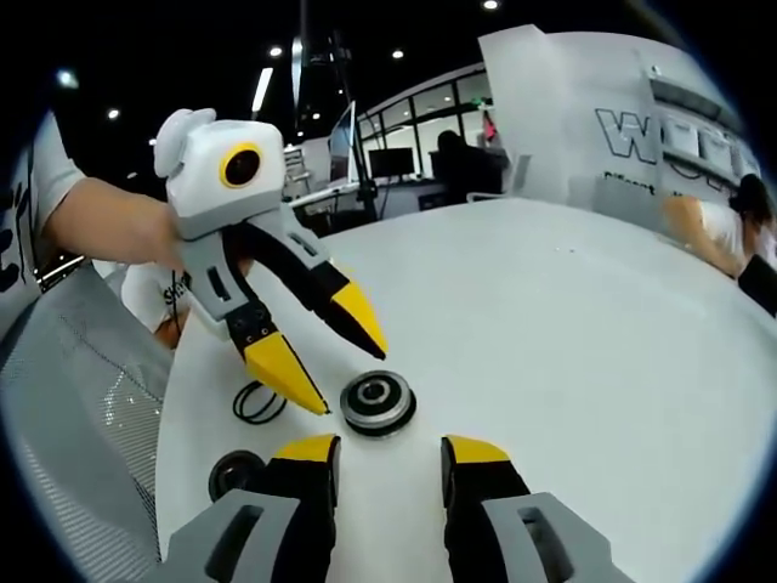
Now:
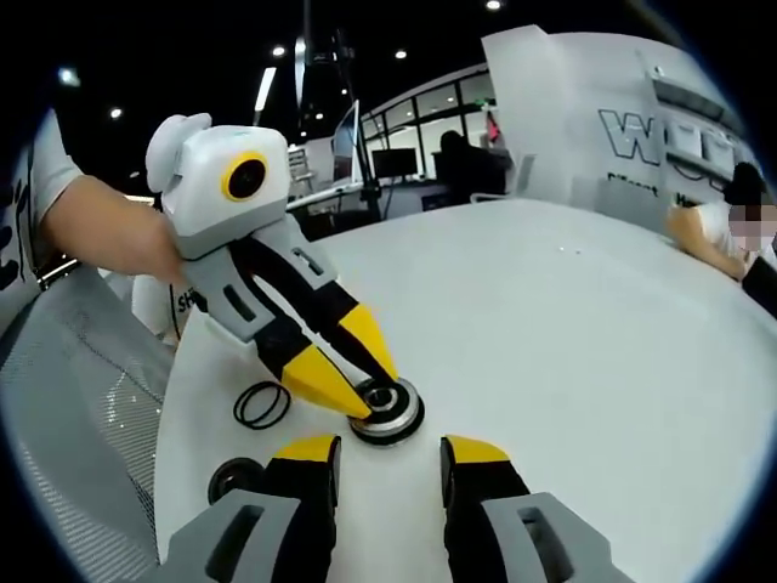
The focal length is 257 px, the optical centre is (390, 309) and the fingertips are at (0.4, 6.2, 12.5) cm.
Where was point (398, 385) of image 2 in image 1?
[390, 379]
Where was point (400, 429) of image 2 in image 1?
[392, 421]
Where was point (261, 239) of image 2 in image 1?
[257, 224]
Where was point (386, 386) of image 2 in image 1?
[379, 380]
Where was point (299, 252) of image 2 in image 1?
[294, 236]
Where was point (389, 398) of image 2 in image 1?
[381, 392]
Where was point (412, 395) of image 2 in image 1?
[403, 388]
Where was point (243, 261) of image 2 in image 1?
[238, 245]
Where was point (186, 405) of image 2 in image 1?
[186, 400]
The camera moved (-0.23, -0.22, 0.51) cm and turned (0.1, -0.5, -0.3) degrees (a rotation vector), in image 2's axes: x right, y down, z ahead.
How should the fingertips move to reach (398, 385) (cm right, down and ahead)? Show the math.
Same point in image 1: (390, 379)
Lens distortion: small
Without the rotation = (390, 379) rotated by (-0.1, 0.5, 0.3) degrees = (392, 379)
Disparity in x = 392 - 398 = -6 px, too small to triangulate
Estimated depth ≈ 14.1 cm
Right of the camera = (x - centre x) * depth / focal length = (398 - 390) * 14.1 / 257 = 0.4 cm
Down from the camera = (y - centre y) * depth / focal length = (385 - 309) * 14.1 / 257 = 4.2 cm
Offset = (right, down, depth) - fingertips = (0.4, 4.2, 14.1) - (0.4, 6.2, 12.5) = (0.0, -2.0, 1.6) cm
Between the fingers? no
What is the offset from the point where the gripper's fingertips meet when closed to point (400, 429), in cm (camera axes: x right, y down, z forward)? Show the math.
Same point in image 1: (392, 421)
Lens distortion: small
Without the rotation = (392, 421) rotated by (-0.1, 0.5, 0.3) degrees = (394, 422)
Disparity in y = 422 - 429 = -7 px, too small to triangulate
Estimated depth ≈ 12.3 cm
Right of the camera ≈ 0.5 cm
Down from the camera ≈ 6.2 cm
Offset = (right, down, depth) - fingertips = (0.5, 6.2, 12.3) - (0.4, 6.2, 12.5) = (0.1, 0.0, -0.2) cm
Between the fingers? yes
